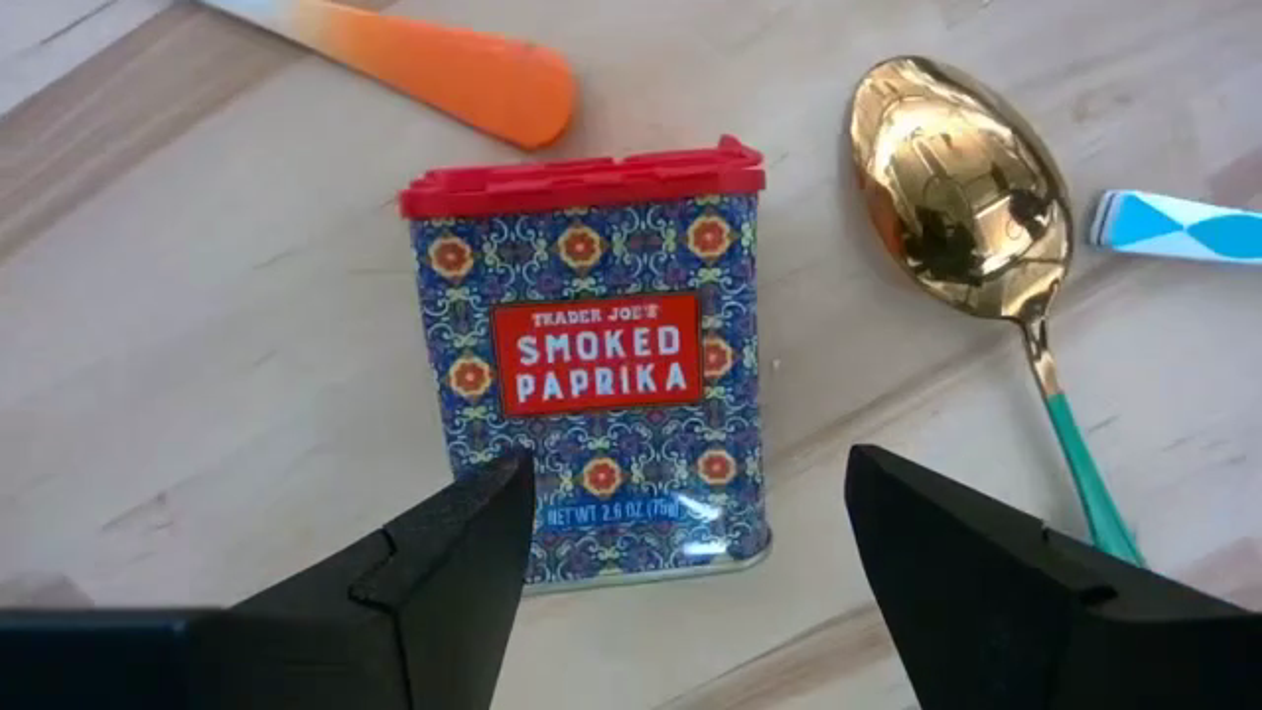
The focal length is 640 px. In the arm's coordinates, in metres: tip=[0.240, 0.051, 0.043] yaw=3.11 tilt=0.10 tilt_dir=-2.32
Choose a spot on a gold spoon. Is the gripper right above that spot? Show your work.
Gold spoon: at (961, 184)
Spot straight below the gripper: (686, 445)
Gap right in the picture: about 0.069 m
Gap up in the picture: about 0.047 m
Picture right, in the arm's axes = (cos(yaw), sin(yaw)) = (cos(3.11), sin(3.11)) = (-1.000, 0.032)
Picture up, in the arm's axes = (-sin(yaw), cos(yaw)) = (-0.032, -1.000)
Move = gap right * picture right + gap up * picture up = 0.069 * (-1.000, 0.032) + 0.047 * (-0.032, -1.000) = (-0.071, -0.045) m
Target = tip + move = (0.240, 0.051) + (-0.071, -0.045) = (0.169, 0.006) m
Distance to move = sqrt((-0.071)^2 + (-0.045)^2) = 0.084 m
Lined up (within 0.02 m)? 0.084 >= 0.02, so no
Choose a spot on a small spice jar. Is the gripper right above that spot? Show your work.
Small spice jar: at (584, 255)
Spot straight below the gripper: (686, 445)
Gap right in the picture: about -0.018 m
Gap up in the picture: about 0.035 m
Picture right, in the arm's axes = (cos(yaw), sin(yaw)) = (cos(3.11), sin(3.11)) = (-1.000, 0.032)
Picture up, in the arm's axes = (-sin(yaw), cos(yaw)) = (-0.032, -1.000)
Move = gap right * picture right + gap up * picture up = -0.018 * (-1.000, 0.032) + 0.035 * (-0.032, -1.000) = (0.017, -0.036) m
Target = tip + move = (0.240, 0.051) + (0.017, -0.036) = (0.257, 0.015) m
Distance to move = sqrt(0.017^2 + (-0.036)^2) = 0.040 m
Lined up (within 0.02 m)? 0.040 >= 0.02, so no
